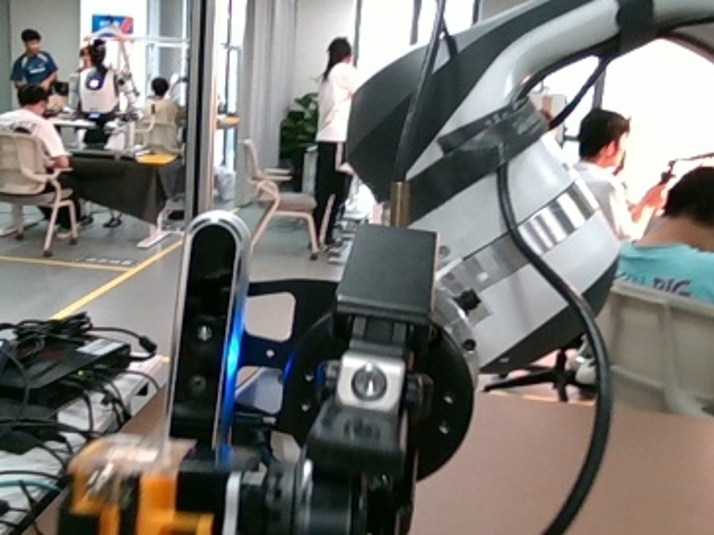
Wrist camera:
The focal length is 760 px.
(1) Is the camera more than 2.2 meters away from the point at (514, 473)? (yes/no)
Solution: No.
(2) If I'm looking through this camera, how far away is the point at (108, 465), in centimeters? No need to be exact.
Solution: About 24 centimeters.
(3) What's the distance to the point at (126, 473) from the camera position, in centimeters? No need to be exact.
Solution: About 24 centimeters.
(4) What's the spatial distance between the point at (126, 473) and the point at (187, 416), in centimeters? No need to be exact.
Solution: About 10 centimeters.
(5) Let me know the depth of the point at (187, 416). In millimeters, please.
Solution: About 339 millimeters.
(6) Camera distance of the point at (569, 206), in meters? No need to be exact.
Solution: About 0.40 meters.
